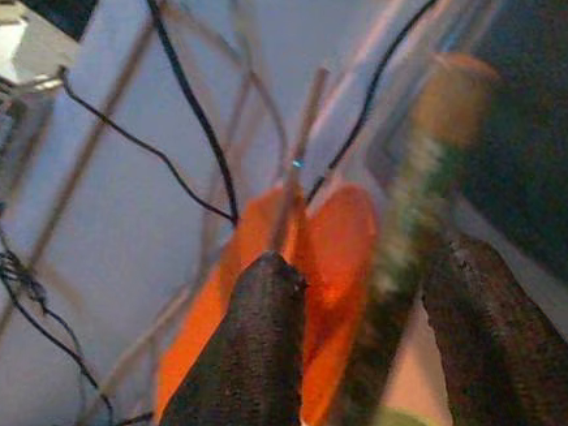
**Depth to the spot at [142, 302], please.
[A] 527 millimeters
[B] 326 millimeters**
A

**I need to know if the spot at [67, 166] is closer than 300 millimeters to the camera.
[A] Yes
[B] No**
B

**Compute the depth of the spot at [102, 218] in camera coordinates.
[A] 493 millimeters
[B] 714 millimeters**
A

